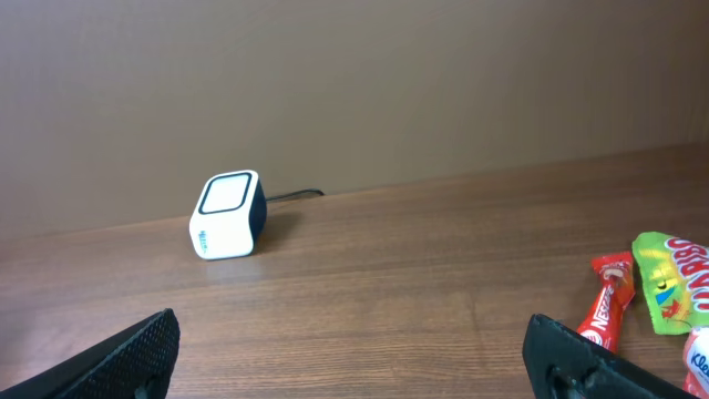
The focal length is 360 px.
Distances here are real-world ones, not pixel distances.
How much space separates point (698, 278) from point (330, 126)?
18.59 inches

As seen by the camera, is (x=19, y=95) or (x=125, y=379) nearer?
(x=125, y=379)

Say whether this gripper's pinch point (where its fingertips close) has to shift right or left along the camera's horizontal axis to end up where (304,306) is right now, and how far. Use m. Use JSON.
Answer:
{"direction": "left", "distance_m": 0.051}

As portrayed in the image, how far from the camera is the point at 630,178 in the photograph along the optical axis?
1.683ft

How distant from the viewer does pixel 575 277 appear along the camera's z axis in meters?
0.358

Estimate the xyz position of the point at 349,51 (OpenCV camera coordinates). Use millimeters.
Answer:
(-2, -219, 535)

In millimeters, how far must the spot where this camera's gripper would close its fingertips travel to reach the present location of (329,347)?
263

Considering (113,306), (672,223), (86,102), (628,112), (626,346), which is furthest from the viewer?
(86,102)

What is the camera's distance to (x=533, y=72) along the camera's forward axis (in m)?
0.533

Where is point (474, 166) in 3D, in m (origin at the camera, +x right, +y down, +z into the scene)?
(0.208, -0.053, 0.606)

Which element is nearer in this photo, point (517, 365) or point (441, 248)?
point (517, 365)

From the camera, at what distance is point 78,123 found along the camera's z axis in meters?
0.612

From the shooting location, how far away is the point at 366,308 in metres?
0.374

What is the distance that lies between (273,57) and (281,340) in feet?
1.335

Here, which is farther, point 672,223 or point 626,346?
point 672,223

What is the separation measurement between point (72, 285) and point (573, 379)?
0.649 m

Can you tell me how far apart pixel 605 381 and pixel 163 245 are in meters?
0.636

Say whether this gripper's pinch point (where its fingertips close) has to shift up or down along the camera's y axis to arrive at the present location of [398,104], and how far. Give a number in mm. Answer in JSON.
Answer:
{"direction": "up", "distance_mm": 182}

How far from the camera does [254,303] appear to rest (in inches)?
16.31

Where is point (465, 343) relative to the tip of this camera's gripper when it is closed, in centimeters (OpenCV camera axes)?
(10.0, 9.1, 21.7)

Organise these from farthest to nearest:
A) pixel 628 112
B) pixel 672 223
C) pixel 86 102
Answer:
pixel 86 102
pixel 628 112
pixel 672 223

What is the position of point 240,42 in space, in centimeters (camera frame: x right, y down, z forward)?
(-16.6, -23.4, 53.9)

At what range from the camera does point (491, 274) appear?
385 mm

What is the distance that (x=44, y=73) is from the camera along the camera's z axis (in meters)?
0.576

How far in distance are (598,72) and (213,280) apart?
625mm

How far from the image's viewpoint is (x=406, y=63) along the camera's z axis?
539mm

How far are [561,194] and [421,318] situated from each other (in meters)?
0.304
